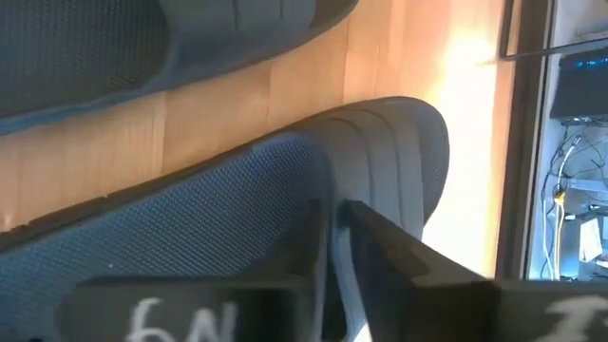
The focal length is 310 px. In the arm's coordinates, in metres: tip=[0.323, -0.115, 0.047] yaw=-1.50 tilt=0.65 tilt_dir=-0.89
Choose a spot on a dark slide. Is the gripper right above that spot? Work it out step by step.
Dark slide: at (96, 52)
Going straight down, the gripper lands at: (262, 206)
Error right in the picture ~ -0.070 m
Error up in the picture ~ 0.055 m
Picture right, in the arm's axes = (cos(yaw), sin(yaw)) = (cos(-1.50), sin(-1.50)) = (0.071, -0.997)
Picture up, in the arm's axes = (-sin(yaw), cos(yaw)) = (0.997, 0.071)
Move = error right * picture right + error up * picture up = -0.070 * (0.071, -0.997) + 0.055 * (0.997, 0.071) = (0.050, 0.074) m
Goal = tip + move = (0.323, -0.115) + (0.050, 0.074) = (0.373, -0.041) m
Distance to move = sqrt(0.050**2 + 0.074**2) = 0.089 m
Lined up (within 0.02 m)? 0.089 >= 0.02, so no
